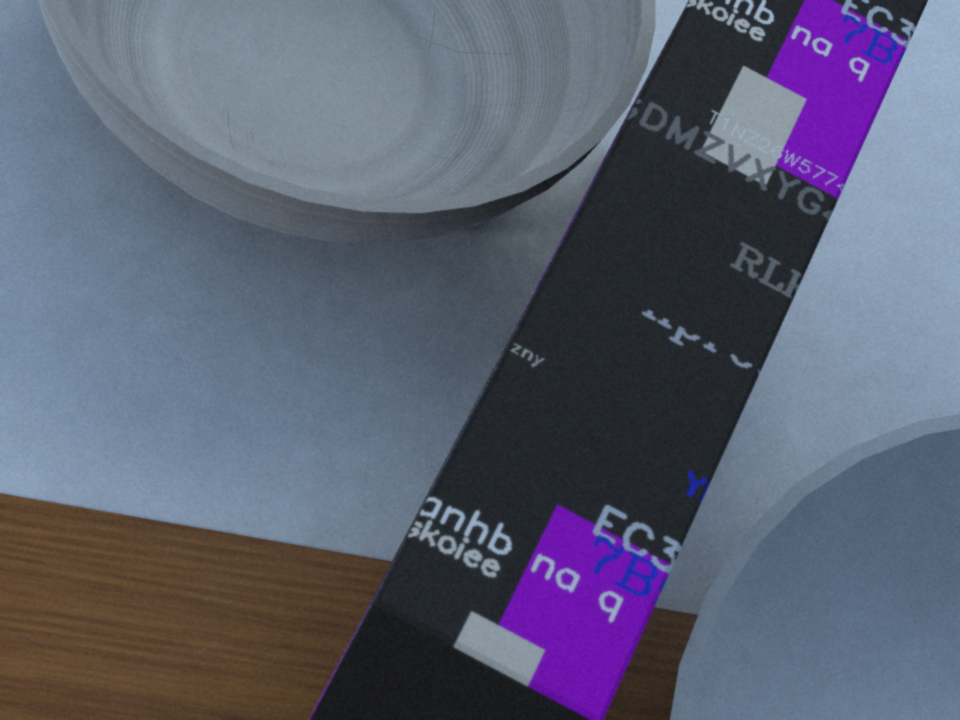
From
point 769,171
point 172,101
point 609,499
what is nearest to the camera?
point 609,499

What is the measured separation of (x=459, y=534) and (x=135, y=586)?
0.10 metres

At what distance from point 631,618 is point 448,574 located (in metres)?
0.03

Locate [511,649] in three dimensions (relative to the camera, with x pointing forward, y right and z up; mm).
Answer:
(429, 5, -44)

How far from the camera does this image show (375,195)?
0.58 metres

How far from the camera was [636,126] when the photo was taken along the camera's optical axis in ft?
1.60

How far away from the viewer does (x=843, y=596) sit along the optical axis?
540mm

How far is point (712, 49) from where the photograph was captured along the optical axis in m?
0.50

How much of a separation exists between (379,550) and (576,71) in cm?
11.2

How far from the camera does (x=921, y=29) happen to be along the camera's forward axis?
64.8 cm

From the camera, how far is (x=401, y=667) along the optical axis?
43.8cm

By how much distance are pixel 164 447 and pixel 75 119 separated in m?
0.08

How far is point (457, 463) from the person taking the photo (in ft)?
1.45

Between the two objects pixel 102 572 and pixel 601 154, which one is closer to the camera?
pixel 102 572

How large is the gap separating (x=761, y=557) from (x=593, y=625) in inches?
3.51

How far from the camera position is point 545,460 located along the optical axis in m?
0.45

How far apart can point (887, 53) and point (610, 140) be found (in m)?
0.10

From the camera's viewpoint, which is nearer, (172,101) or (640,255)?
(640,255)

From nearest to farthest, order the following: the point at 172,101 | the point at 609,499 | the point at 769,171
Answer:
the point at 609,499 → the point at 769,171 → the point at 172,101

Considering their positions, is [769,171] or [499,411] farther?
[769,171]

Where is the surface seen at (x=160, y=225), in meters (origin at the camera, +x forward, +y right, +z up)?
(0.564, -0.063, 0.027)

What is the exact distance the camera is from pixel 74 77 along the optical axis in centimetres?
53.6

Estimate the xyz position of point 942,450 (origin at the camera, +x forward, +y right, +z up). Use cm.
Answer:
(54.1, 8.8, -1.7)
